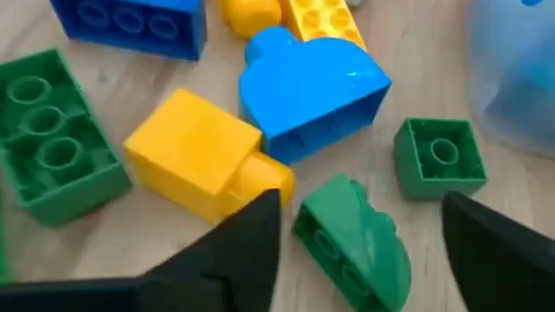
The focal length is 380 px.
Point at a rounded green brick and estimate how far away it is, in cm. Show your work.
Position in the image: (355, 244)
Endpoints: (314, 190), (404, 306)
Size in the image = √((404 − 314)² + (306 − 190)²) = 147 px
Real size ≈ 4.8 cm
Depth = focal length × real size ÷ size in the image = 380 × 4.8 ÷ 147 = 12.4 cm
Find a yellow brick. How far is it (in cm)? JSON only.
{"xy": [198, 157], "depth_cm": 13.1}
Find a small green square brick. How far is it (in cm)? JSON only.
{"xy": [441, 153], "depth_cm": 16.7}
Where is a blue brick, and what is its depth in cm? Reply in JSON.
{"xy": [309, 87], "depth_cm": 15.4}
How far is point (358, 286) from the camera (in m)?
0.132
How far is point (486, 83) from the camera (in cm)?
20.5
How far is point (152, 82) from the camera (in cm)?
17.7
